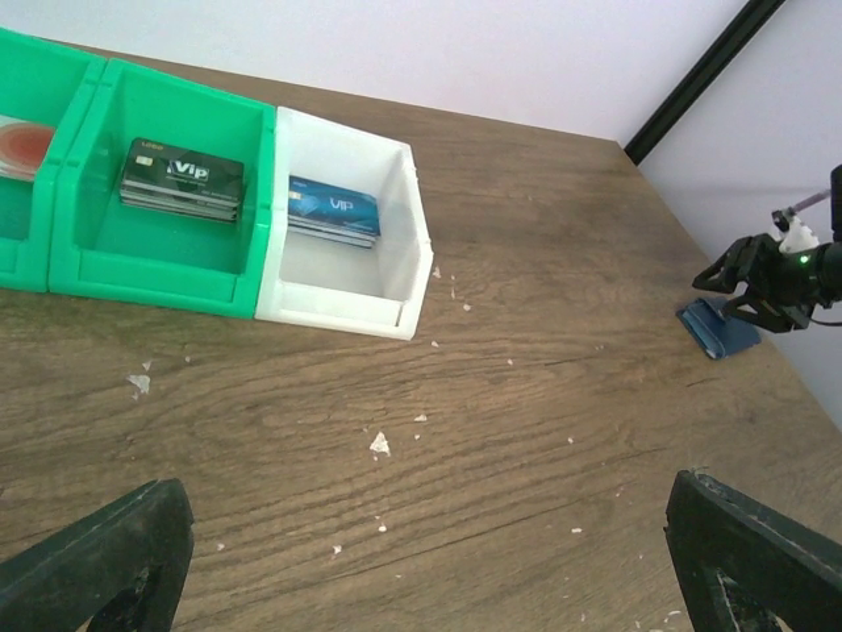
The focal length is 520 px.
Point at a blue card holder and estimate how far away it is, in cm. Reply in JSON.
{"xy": [724, 336], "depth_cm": 62.5}
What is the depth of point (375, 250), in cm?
47.8
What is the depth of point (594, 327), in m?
0.56
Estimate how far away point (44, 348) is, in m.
0.32
